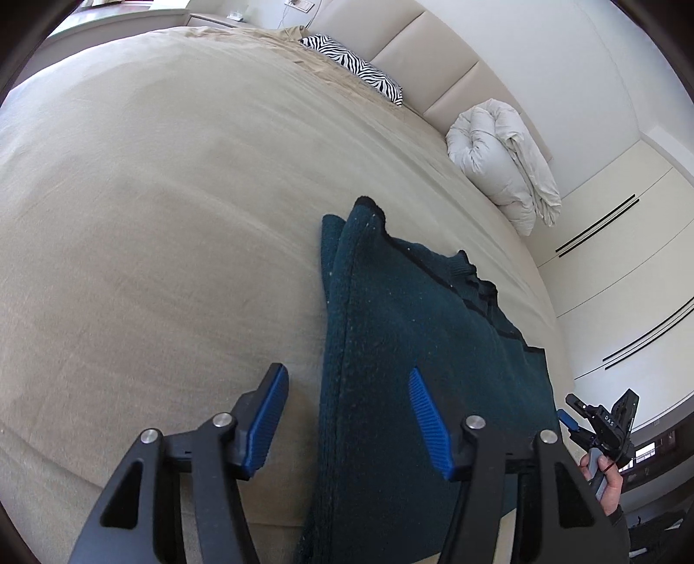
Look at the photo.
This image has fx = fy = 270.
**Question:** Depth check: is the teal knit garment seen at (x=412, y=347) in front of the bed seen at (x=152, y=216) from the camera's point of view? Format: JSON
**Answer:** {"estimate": false}

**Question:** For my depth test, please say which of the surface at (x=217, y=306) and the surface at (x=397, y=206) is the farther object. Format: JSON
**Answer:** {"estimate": "surface at (x=397, y=206)"}

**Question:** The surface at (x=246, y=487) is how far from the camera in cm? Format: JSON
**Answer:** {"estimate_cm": 8.1}

